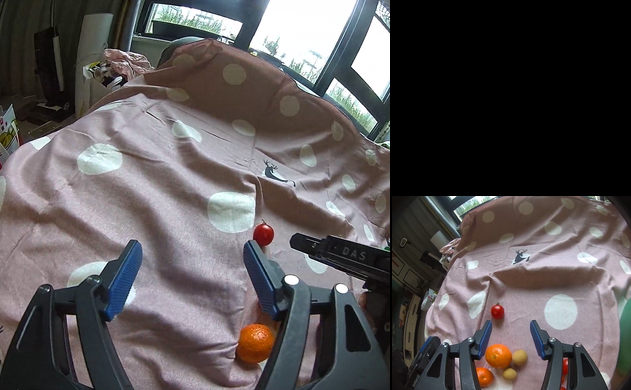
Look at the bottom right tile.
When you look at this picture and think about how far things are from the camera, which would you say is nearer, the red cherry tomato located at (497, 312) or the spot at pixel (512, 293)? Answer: The red cherry tomato located at (497, 312).
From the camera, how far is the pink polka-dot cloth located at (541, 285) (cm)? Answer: 19 centimetres.
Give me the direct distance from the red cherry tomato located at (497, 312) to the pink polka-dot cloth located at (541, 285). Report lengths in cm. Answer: 11 centimetres.
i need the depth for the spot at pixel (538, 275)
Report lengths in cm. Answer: 18 centimetres.
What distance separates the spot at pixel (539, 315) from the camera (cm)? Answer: 17 centimetres.
